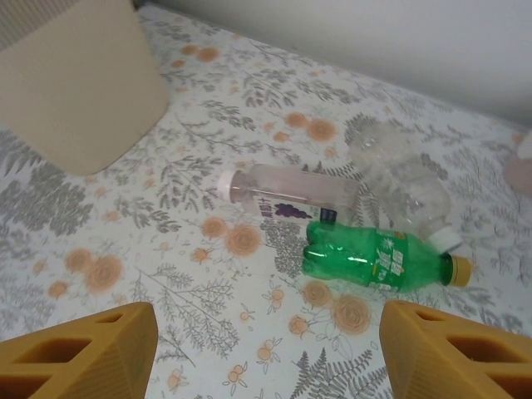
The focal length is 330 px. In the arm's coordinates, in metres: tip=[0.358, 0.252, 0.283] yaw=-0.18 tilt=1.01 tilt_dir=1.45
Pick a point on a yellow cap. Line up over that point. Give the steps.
Yellow cap: pixel (462, 268)
Spot straight below the gripper: (296, 373)
Gap right in the image ≈ 0.163 m
Gap up in the image ≈ 0.085 m
Image right, in the arm's axes = (cos(yaw), sin(yaw)) = (cos(-0.18), sin(-0.18)) = (0.984, -0.179)
Image up, in the arm's axes = (-sin(yaw), cos(yaw)) = (0.179, 0.984)
Move = gap right · image right + gap up · image up = 0.163 · (0.984, -0.179) + 0.085 · (0.179, 0.984) = (0.176, 0.054) m
Goal = tip + move = (0.358, 0.252) + (0.176, 0.054) = (0.534, 0.306) m
Distance to move = √(0.176² + 0.054²) = 0.184 m
Lined up to begin with (within 0.02 m)? 0.184 ≥ 0.02, so no
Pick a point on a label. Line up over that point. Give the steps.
Label: pixel (386, 278)
Spot straight below the gripper: (296, 373)
Gap right in the image ≈ 0.090 m
Gap up in the image ≈ 0.076 m
Image right, in the arm's axes = (cos(yaw), sin(yaw)) = (cos(-0.18), sin(-0.18)) = (0.984, -0.179)
Image up, in the arm's axes = (-sin(yaw), cos(yaw)) = (0.179, 0.984)
Move = gap right · image right + gap up · image up = 0.090 · (0.984, -0.179) + 0.076 · (0.179, 0.984) = (0.102, 0.059) m
Goal = tip + move = (0.358, 0.252) + (0.102, 0.059) = (0.460, 0.311) m
Distance to move = √(0.102² + 0.059²) = 0.118 m
Lined up to begin with (within 0.02 m)? 0.118 ≥ 0.02, so no
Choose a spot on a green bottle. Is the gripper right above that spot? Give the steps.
Green bottle: pixel (368, 257)
Spot straight below the gripper: (296, 373)
Gap right in the image ≈ 0.074 m
Gap up in the image ≈ 0.094 m
Image right, in the arm's axes = (cos(yaw), sin(yaw)) = (cos(-0.18), sin(-0.18)) = (0.984, -0.179)
Image up, in the arm's axes = (-sin(yaw), cos(yaw)) = (0.179, 0.984)
Move = gap right · image right + gap up · image up = 0.074 · (0.984, -0.179) + 0.094 · (0.179, 0.984) = (0.090, 0.079) m
Goal = tip + move = (0.358, 0.252) + (0.090, 0.079) = (0.448, 0.331) m
Distance to move = √(0.090² + 0.079²) = 0.120 m
Lined up (within 0.02 m)? 0.120 ≥ 0.02, so no
